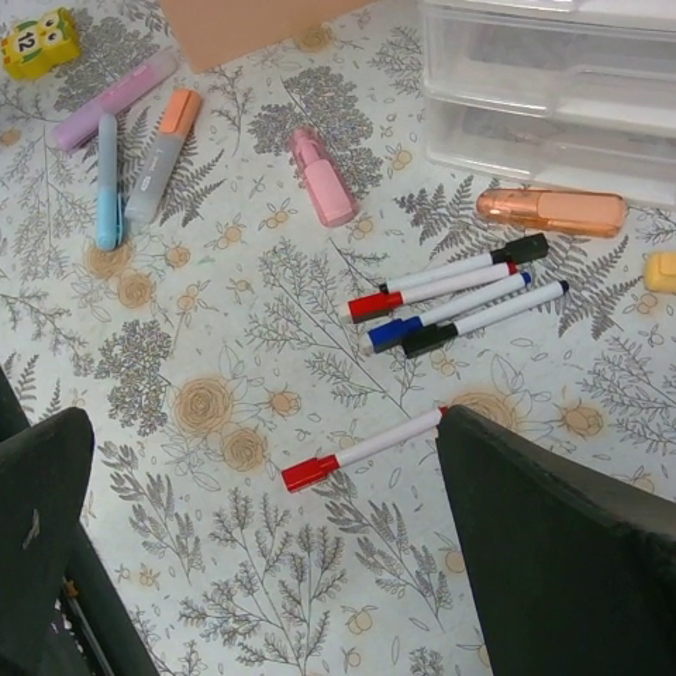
Left or right: which direction should I push the orange highlighter located at (587, 214) to widen its gap from the photo's centre line? right
The arm sets a ruler down so it separates the orange highlighter located at (587, 214) from the pink highlighter located at (334, 203). Which side of the ruler is the orange highlighter located at (587, 214) on in the image, left or right? right
If this photo were turned upside down, would the pink highlighter located at (334, 203) show up to the right or left of the purple highlighter located at (76, 127)? left
Relative to the purple highlighter located at (76, 127), which way, left or right in the camera view, is the gripper's sideways misalignment? right
